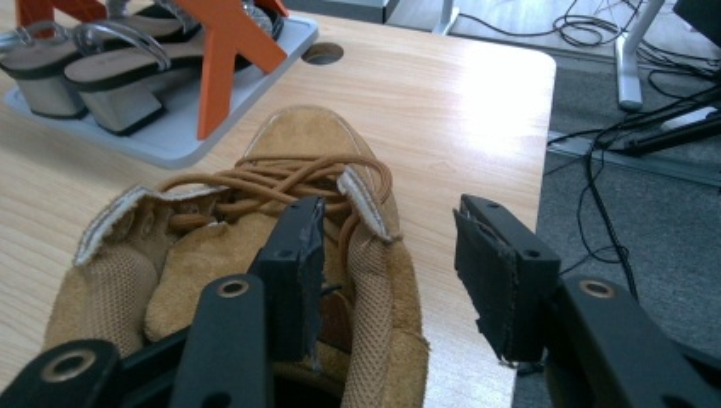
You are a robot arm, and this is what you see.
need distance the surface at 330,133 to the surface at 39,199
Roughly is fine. 25 centimetres
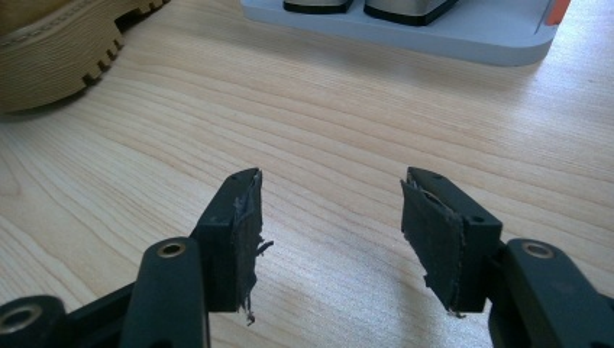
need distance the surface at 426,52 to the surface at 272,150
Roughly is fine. 12 centimetres
